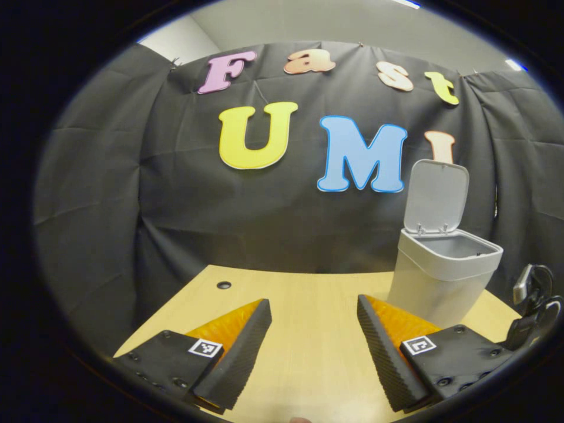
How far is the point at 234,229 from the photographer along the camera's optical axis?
685 millimetres

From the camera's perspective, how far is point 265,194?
0.646 meters

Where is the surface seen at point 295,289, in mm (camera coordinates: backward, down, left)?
(-599, 309, -41)

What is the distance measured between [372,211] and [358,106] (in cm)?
45.5

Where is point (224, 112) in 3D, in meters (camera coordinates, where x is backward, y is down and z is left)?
(-0.604, -0.426, 0.233)

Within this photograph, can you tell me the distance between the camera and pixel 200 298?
0.533 metres

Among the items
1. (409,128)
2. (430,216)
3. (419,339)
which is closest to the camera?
(419,339)

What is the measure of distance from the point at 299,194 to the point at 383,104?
51.9 centimetres

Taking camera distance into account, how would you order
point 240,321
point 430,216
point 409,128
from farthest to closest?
point 409,128 → point 430,216 → point 240,321

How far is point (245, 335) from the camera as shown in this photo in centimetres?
8.4

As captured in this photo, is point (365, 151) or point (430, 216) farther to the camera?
point (365, 151)

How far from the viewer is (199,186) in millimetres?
669

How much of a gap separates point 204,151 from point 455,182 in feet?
2.765

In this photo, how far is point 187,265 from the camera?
2.456 feet

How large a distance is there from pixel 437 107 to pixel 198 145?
40.56 inches

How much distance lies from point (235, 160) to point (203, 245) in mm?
401

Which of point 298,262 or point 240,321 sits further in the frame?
point 298,262

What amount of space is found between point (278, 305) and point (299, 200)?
0.401m

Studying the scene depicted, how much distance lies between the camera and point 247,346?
8.0 centimetres

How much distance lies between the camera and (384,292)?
0.531 metres

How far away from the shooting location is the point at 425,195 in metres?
0.380

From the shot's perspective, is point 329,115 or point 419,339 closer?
point 419,339

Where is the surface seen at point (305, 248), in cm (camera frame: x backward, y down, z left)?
(-67.3, 15.6, -8.6)
